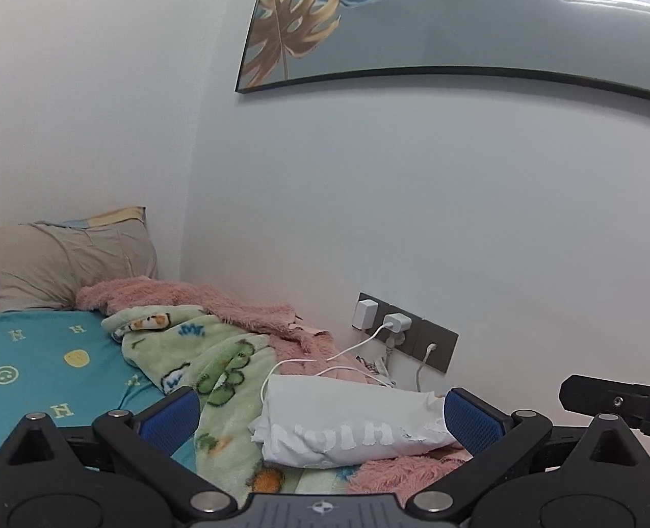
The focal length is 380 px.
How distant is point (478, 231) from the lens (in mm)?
662

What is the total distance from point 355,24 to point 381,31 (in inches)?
3.57

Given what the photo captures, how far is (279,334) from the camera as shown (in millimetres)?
767

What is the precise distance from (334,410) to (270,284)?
65.0 cm

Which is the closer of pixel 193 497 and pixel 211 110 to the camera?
pixel 193 497

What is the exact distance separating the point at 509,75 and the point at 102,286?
1169 millimetres

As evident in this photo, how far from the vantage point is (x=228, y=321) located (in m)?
0.86

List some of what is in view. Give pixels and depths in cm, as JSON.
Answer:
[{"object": "bed sheet", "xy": [14, 367], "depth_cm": 63.1}, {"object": "fleece throw", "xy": [217, 301], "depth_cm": 94.1}, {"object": "patterned blanket", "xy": [217, 367], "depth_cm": 70.0}, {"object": "pillow", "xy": [60, 265], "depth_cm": 98.2}, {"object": "socket panel", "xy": [421, 342], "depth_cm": 73.3}, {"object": "folded shirt", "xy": [349, 428], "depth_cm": 42.4}]

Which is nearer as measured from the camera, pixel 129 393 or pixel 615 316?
pixel 615 316

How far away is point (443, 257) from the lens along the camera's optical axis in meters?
0.71

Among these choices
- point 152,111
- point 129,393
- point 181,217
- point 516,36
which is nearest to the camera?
point 516,36

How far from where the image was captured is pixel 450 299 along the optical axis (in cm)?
70.2

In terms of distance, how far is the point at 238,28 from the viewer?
1243mm

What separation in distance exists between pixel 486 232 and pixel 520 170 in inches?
5.19

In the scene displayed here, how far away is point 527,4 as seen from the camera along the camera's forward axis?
1.717 feet

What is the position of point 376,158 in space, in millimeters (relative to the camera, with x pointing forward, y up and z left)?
(826, 237, -113)

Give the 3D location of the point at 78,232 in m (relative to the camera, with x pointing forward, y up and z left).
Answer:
(1.075, 0.124, 0.814)

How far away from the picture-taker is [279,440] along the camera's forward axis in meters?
0.41
